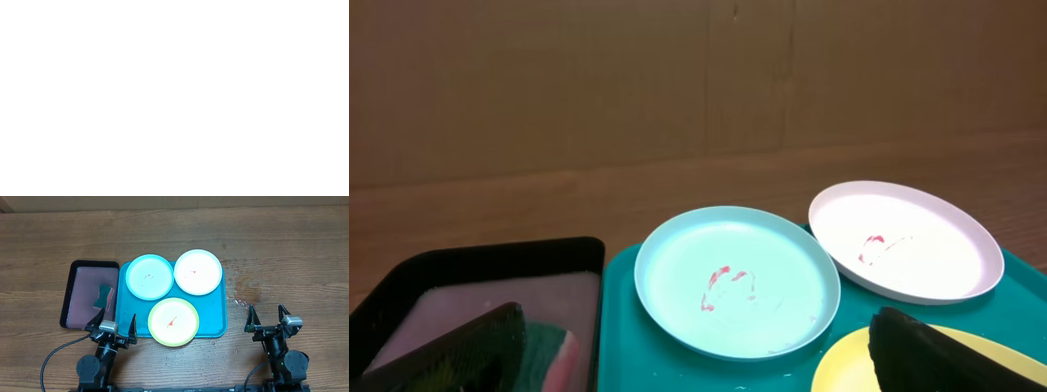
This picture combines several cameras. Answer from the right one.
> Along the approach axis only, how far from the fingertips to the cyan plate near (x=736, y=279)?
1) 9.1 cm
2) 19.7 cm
2
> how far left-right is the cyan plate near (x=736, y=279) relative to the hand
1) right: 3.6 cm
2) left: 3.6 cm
1
